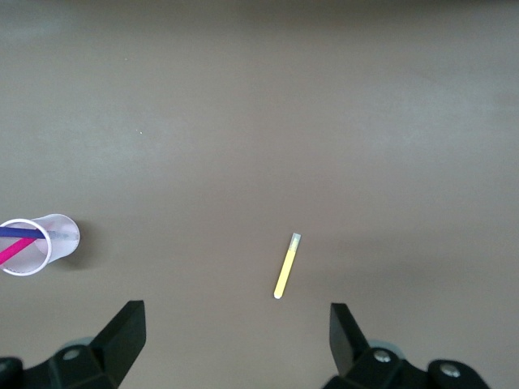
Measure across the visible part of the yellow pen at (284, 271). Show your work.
Physical span: about 13.5 cm
Edges: (276, 298), (297, 233)
Span in the image = sqrt((297 - 276)^2 + (298 - 233)^2) = 68 px
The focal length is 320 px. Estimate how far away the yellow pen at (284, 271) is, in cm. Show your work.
Distance from the camera = focal length * physical span / span in the image = 320 * 13.5 / 68 = 63.5 cm
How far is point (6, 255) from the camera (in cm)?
45.6
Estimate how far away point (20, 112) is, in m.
0.569
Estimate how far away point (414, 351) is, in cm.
65.1
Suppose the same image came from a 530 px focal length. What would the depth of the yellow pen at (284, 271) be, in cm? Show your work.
Distance from the camera = focal length * physical span / span in the image = 530 * 13.5 / 68 = 105.2 cm
